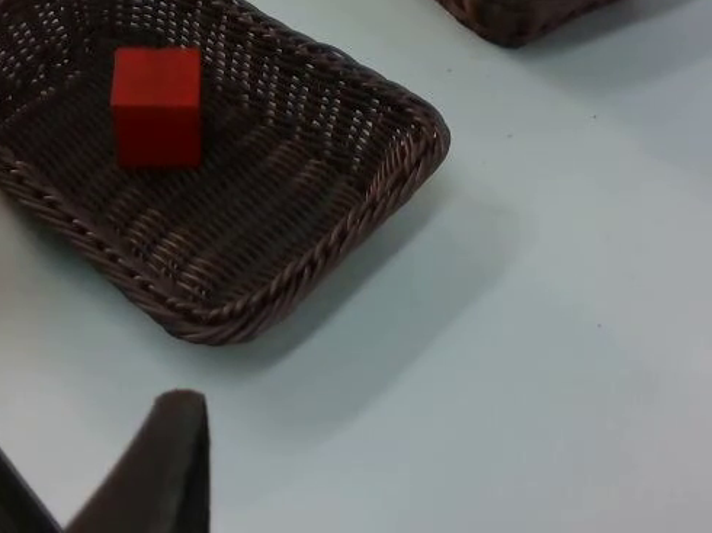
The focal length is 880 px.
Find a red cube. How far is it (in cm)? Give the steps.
Position in the image: (157, 82)
Endpoints: (154, 49), (156, 165)
Apparent size = √((156 - 154)² + (165 - 49)²) = 116 px
True size ≈ 6.7 cm
Depth = focal length · true size / apparent size = 880 · 6.7 / 116 = 50.8 cm
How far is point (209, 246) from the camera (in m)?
0.476
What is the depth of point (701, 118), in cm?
55.7
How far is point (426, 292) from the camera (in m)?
0.469
